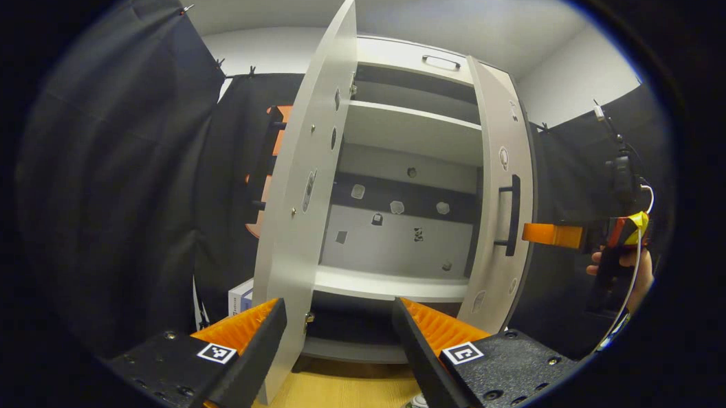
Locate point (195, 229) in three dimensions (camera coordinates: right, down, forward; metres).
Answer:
(-0.688, 0.128, 0.714)

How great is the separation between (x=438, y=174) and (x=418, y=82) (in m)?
0.348

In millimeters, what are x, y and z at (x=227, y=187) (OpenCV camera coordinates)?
(-583, -79, 821)

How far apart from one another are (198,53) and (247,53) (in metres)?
0.513

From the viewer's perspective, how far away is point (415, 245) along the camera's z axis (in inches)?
27.17

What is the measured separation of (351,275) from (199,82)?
1.052 m

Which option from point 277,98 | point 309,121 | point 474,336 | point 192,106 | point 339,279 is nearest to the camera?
point 474,336

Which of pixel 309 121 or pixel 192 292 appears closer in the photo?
pixel 309 121

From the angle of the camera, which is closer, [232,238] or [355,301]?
[355,301]

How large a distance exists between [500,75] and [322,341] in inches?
39.36

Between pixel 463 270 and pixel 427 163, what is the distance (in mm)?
448

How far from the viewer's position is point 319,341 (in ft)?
1.450

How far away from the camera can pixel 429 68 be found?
18.71 inches

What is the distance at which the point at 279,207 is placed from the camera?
16.4 centimetres

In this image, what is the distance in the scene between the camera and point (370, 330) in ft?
1.809

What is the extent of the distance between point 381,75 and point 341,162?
0.345 m

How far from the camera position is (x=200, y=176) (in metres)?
0.729

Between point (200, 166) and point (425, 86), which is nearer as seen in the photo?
point (425, 86)

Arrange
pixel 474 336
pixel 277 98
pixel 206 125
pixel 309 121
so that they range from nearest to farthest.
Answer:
pixel 474 336
pixel 309 121
pixel 206 125
pixel 277 98

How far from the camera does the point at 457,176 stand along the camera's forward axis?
71.7 centimetres

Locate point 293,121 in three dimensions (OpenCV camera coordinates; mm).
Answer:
(-62, -85, 178)

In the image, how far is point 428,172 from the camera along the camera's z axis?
716 millimetres

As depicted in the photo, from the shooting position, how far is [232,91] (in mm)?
848
